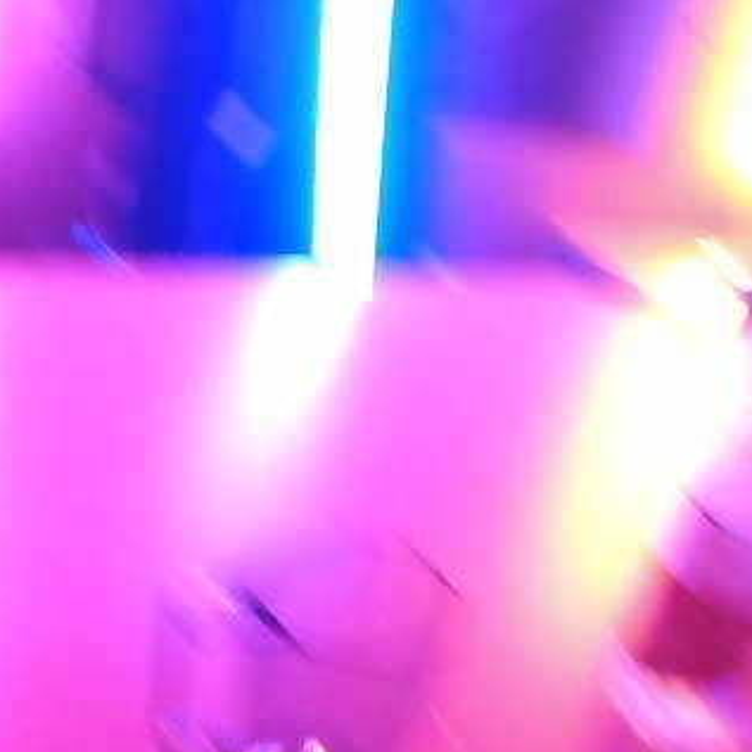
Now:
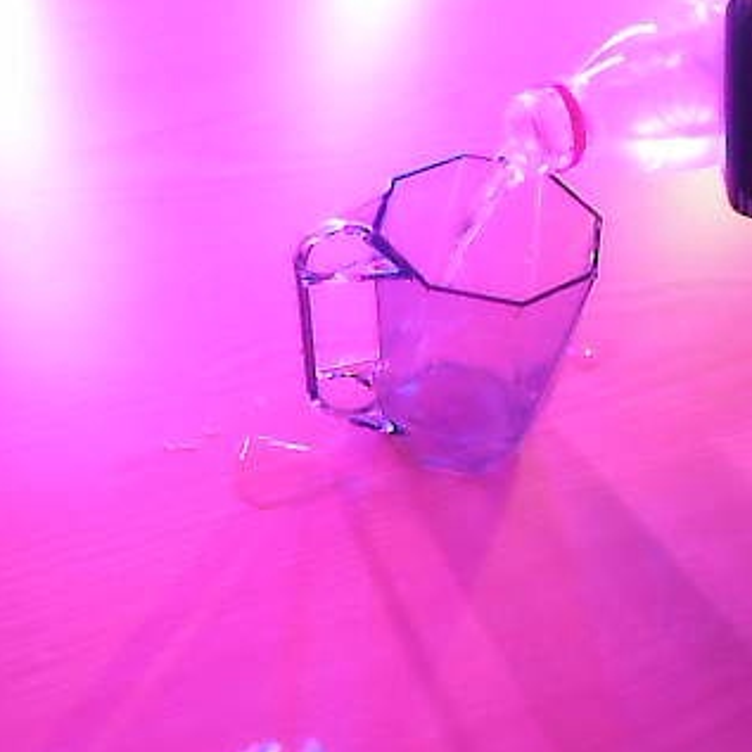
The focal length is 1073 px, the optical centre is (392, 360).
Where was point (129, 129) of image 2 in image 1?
[18, 507]
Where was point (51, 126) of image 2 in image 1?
out of view
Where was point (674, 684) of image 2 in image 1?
out of view
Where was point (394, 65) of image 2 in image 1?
[278, 469]
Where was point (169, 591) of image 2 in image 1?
out of view
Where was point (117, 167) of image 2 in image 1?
out of view
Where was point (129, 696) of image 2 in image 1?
out of view
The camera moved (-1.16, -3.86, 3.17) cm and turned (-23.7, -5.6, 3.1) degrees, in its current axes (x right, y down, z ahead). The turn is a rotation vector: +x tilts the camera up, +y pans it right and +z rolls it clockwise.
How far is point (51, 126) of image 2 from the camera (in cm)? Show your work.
Same point in image 1: out of view, so can't triangulate
Depth ≈ 57.0 cm
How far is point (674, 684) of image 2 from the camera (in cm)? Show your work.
Same point in image 1: out of view, so can't triangulate
Depth ≈ 37.4 cm
